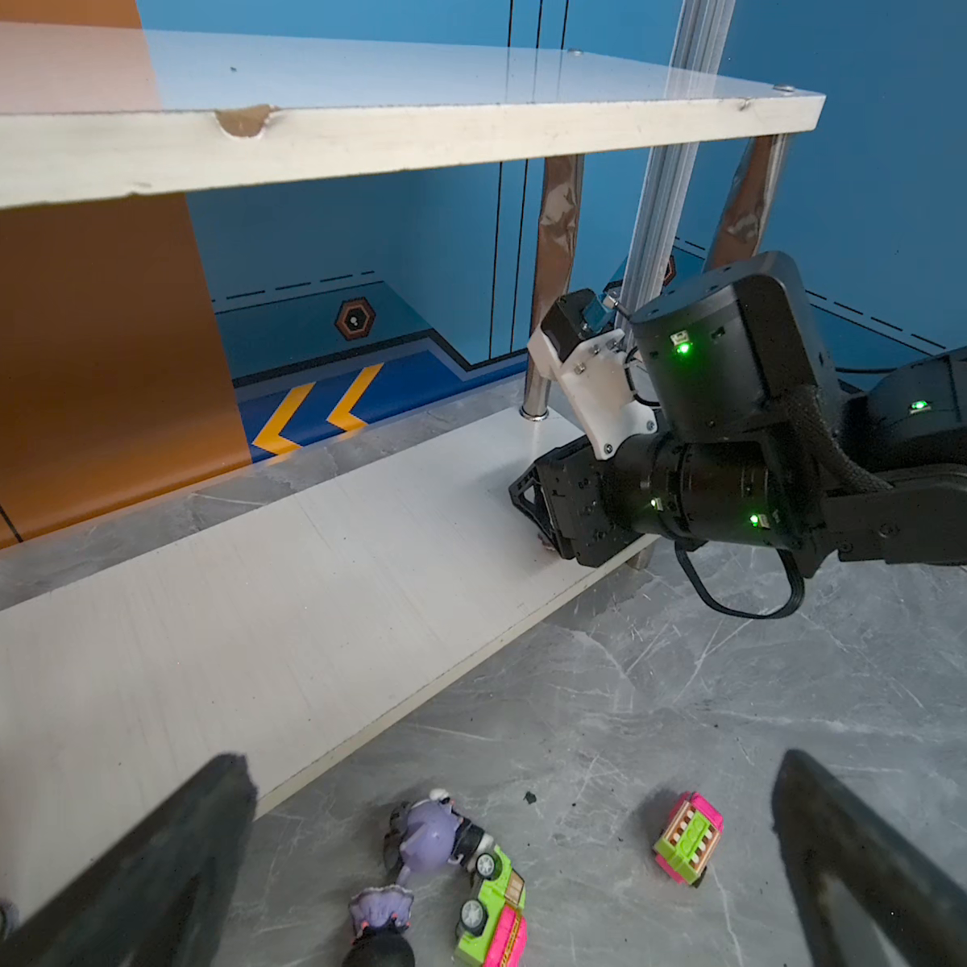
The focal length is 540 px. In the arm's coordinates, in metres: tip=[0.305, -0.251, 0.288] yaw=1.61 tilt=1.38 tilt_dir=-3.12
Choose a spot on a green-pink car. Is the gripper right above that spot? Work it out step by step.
Green-pink car: at (492, 909)
Spot straight below the gripper: below the picture
Error right in the picture ≈ 0.019 m
Error up in the picture ≈ 0.052 m
Picture right, in the arm's axes = (cos(yaw), sin(yaw)) = (cos(1.61), sin(1.61)) = (-0.039, 0.999)
Picture up, in the arm's axes = (-sin(yaw), cos(yaw)) = (-0.999, -0.039)
Move = error right * picture right + error up * picture up = 0.019 * (-0.039, 0.999) + 0.052 * (-0.999, -0.039) = (-0.053, 0.017) m
New position = tip + move = (0.305, -0.251) + (-0.053, 0.017) = (0.252, -0.234) m
Length of the move = sqrt((-0.053)^2 + 0.017^2) = 0.056 m
Lined up (within 0.02 m)? 0.056 >= 0.02, so no
